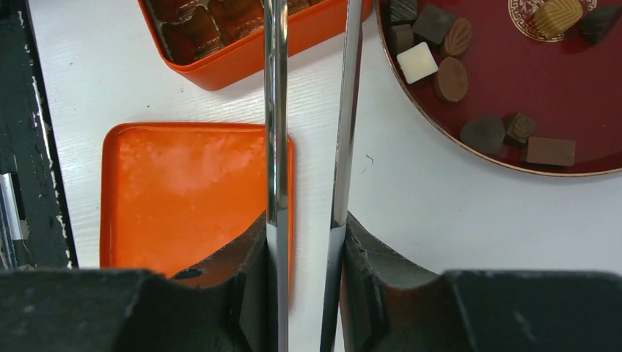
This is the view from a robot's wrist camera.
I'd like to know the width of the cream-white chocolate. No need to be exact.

3 cm

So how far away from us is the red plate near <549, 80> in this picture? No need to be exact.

27 cm

